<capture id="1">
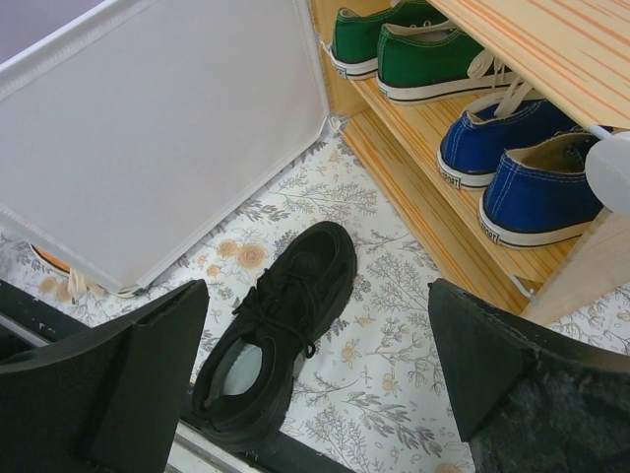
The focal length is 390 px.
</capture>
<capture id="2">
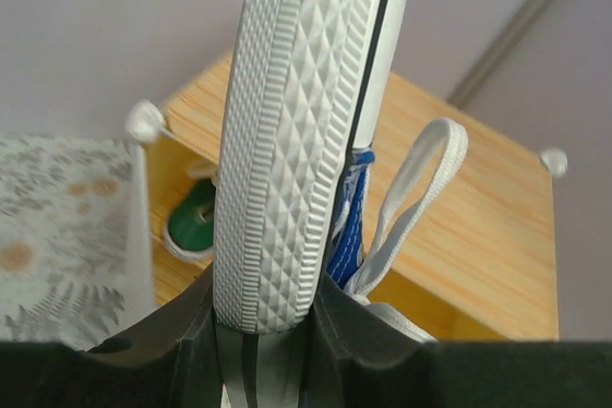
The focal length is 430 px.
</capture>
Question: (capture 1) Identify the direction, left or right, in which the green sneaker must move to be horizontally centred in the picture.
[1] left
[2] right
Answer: [1] left

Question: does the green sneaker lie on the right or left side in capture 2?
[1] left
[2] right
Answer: [1] left

